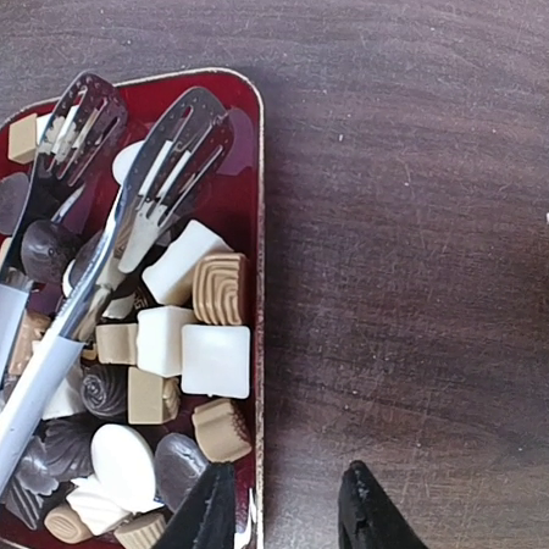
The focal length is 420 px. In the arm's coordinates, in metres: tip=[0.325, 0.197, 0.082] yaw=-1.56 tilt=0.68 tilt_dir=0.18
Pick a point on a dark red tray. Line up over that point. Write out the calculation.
Dark red tray: at (231, 206)
Spot straight below the gripper: (309, 434)
Gap right in the picture ≈ -0.033 m
Gap up in the picture ≈ 0.100 m
Picture right, in the arm's axes = (cos(yaw), sin(yaw)) = (cos(-1.56), sin(-1.56)) = (0.011, -1.000)
Picture up, in the arm's axes = (-sin(yaw), cos(yaw)) = (1.000, 0.011)
Move = gap right × picture right + gap up × picture up = -0.033 × (0.011, -1.000) + 0.100 × (1.000, 0.011) = (0.100, 0.034) m
New position = tip + move = (0.325, 0.197) + (0.100, 0.034) = (0.425, 0.231) m
Distance to move = √(0.100² + 0.034²) = 0.106 m
Already lined up (within 0.02 m)? 0.106 ≥ 0.02, so no
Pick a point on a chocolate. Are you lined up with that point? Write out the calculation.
Chocolate: at (104, 388)
Spot straight below the gripper: (309, 434)
Gap right in the picture ≈ -0.083 m
Gap up in the picture ≈ 0.019 m
Picture right, in the arm's axes = (cos(yaw), sin(yaw)) = (cos(-1.56), sin(-1.56)) = (0.011, -1.000)
Picture up, in the arm's axes = (-sin(yaw), cos(yaw)) = (1.000, 0.011)
Move = gap right × picture right + gap up × picture up = -0.083 × (0.011, -1.000) + 0.019 × (1.000, 0.011) = (0.018, 0.083) m
New position = tip + move = (0.325, 0.197) + (0.018, 0.083) = (0.343, 0.280) m
Distance to move = √(0.018² + 0.083²) = 0.085 m
Lined up (within 0.02 m)? 0.085 ≥ 0.02, so no
